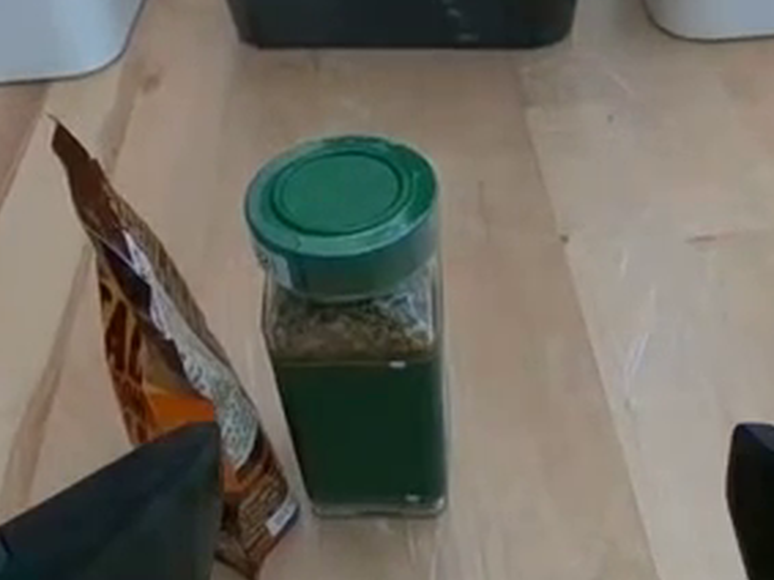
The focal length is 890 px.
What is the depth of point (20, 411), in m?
0.30
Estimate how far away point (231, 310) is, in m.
0.33
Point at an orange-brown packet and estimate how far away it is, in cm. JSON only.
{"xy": [165, 367], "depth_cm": 18.9}
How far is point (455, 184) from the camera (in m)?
0.37
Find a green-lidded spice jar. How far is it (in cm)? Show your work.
Pixel: (351, 329)
Opposite edges: (264, 329), (442, 323)
Size in the image = sqrt((442 - 264)^2 + (329 - 323)^2) = 178 px
Actual size: about 4.2 cm
Distance from the camera = focal length * actual size / size in the image = 890 * 4.2 / 178 = 21.0 cm
